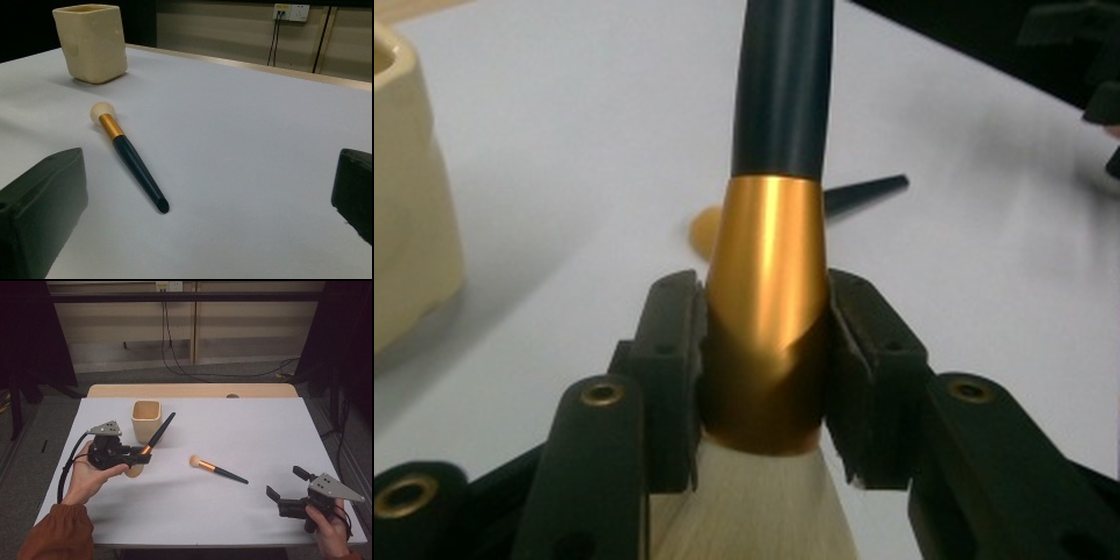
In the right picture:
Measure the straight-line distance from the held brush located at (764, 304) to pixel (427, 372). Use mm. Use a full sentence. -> The Euclidean distance from the held brush located at (764, 304) to pixel (427, 372) measures 174 millimetres.
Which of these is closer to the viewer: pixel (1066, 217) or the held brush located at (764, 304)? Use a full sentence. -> Comparing pixel (1066, 217) and the held brush located at (764, 304), the smaller distance from the camera belongs to the held brush located at (764, 304).
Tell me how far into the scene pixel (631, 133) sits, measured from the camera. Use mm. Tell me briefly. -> Looking through the camera, pixel (631, 133) is about 316 millimetres away.
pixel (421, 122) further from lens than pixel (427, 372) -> No
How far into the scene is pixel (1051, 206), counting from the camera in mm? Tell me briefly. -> The camera is separated from pixel (1051, 206) by 399 millimetres.
